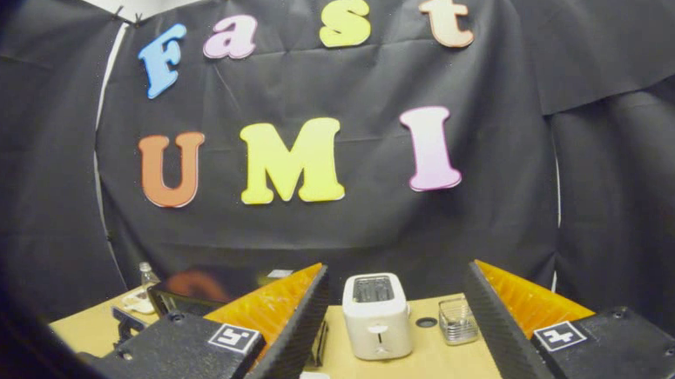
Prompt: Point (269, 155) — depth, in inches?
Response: That's 37 in.

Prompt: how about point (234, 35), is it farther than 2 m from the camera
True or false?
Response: False.

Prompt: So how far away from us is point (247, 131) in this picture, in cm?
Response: 94 cm from the camera.

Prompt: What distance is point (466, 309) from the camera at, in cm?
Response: About 53 cm from the camera.

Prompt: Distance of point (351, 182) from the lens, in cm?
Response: I'd estimate 90 cm.

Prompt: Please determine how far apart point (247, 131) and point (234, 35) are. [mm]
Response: approx 482 mm

